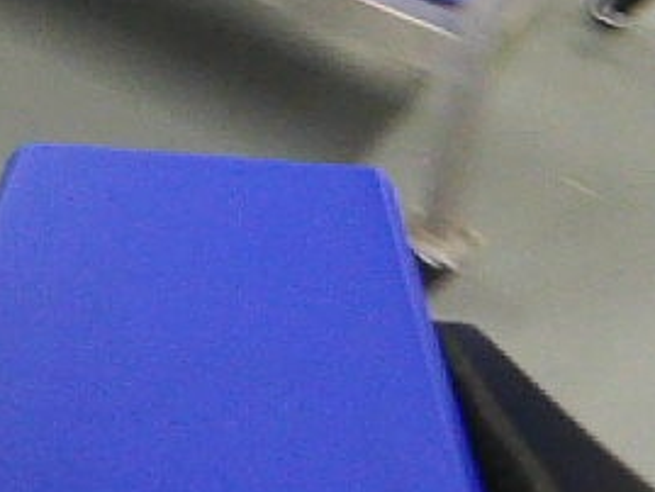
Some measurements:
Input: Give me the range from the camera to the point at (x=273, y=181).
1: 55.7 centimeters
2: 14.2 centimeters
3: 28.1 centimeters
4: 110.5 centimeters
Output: 2
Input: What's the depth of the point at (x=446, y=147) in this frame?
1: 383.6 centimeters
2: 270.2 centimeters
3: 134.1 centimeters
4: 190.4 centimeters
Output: 3
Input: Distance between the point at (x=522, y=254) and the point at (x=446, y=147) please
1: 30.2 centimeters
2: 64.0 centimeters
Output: 1
